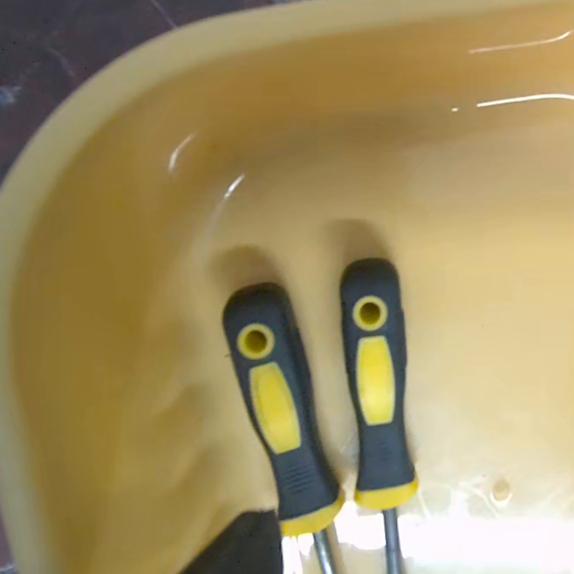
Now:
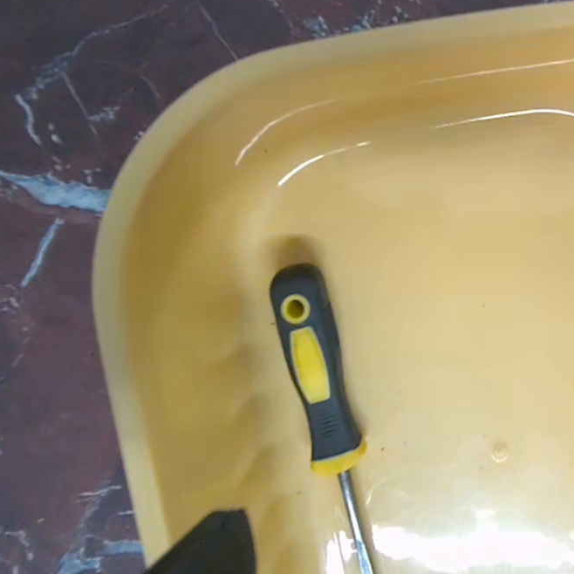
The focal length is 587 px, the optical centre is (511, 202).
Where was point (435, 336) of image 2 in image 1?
[426, 363]
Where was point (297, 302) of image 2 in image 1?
[257, 332]
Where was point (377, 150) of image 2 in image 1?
[354, 143]
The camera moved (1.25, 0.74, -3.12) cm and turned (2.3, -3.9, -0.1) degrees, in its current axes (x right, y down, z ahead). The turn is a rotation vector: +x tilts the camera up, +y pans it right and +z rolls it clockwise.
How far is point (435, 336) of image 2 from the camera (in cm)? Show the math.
Match in image 1: (426, 363)
Lens distortion: small, but non-square pixels can throw off triangulation
Depth ≈ 19.6 cm
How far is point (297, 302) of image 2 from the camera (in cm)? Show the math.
Match in image 1: (257, 332)
Lens distortion: small, but non-square pixels can throw off triangulation
Depth ≈ 17.9 cm
